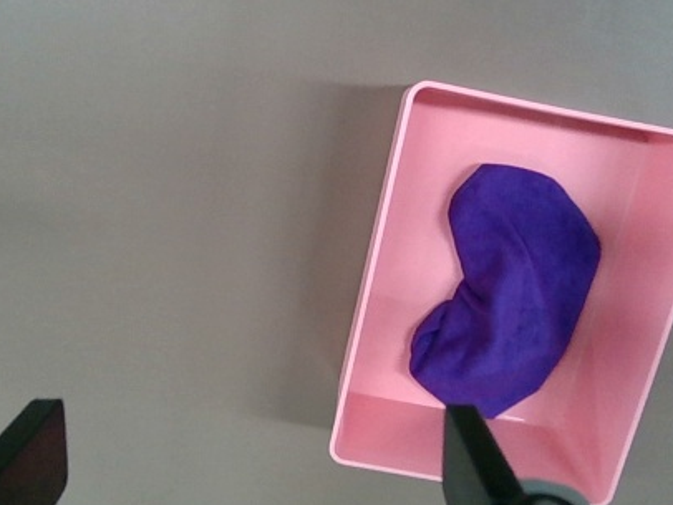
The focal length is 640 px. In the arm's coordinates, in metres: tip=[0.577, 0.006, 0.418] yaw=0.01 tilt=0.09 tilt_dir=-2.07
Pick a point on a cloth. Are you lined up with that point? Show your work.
Cloth: at (514, 282)
Spot straight below the gripper: (307, 160)
Gap right in the picture ~ 0.183 m
Gap up in the picture ~ -0.106 m
Picture right, in the arm's axes = (cos(yaw), sin(yaw)) = (cos(0.01), sin(0.01)) = (1.000, 0.010)
Picture up, in the arm's axes = (-sin(yaw), cos(yaw)) = (-0.010, 1.000)
Move = gap right * picture right + gap up * picture up = 0.183 * (1.000, 0.010) + (-0.106) * (-0.010, 1.000) = (0.184, -0.104) m
Target = tip + move = (0.577, 0.006) + (0.184, -0.104) = (0.761, -0.098) m
Distance to move = sqrt(0.184**2 + (-0.104)**2) = 0.211 m
Lined up (within 0.02 m)? 0.211 >= 0.02, so no
